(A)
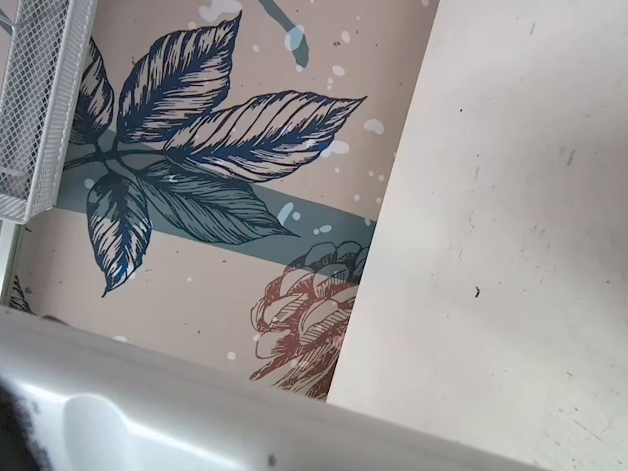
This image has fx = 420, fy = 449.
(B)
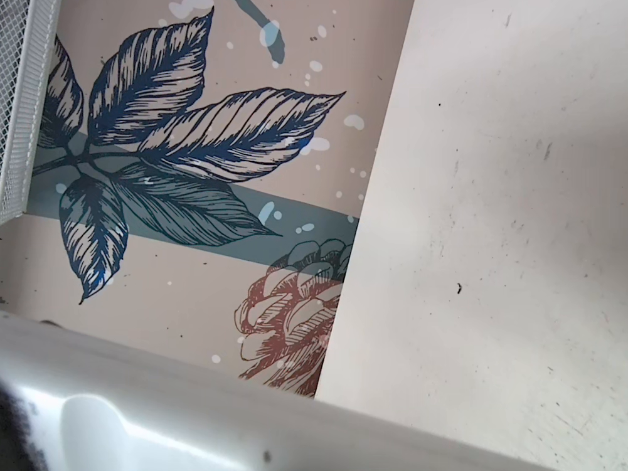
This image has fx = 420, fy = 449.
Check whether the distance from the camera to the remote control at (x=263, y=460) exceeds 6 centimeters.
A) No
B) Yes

B)

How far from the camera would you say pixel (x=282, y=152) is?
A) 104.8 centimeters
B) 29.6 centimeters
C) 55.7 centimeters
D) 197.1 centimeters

C)

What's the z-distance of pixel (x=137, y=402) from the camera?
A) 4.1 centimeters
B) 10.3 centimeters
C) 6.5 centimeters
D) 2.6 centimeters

B)

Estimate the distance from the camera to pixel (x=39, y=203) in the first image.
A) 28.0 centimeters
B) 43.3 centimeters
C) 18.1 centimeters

B)

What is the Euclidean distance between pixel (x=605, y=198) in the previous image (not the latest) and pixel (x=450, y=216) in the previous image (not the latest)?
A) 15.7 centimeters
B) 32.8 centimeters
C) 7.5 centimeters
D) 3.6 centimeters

A)

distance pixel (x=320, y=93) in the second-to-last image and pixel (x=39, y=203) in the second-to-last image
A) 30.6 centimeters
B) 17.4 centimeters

A)

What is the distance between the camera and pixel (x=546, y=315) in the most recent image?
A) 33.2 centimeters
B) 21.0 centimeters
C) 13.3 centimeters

B)

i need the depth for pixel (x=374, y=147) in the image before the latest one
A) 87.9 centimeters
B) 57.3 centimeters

B)

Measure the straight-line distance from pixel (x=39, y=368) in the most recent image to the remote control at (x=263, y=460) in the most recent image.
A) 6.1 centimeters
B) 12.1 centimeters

A)

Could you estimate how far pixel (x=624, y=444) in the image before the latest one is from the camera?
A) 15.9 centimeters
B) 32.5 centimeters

A)

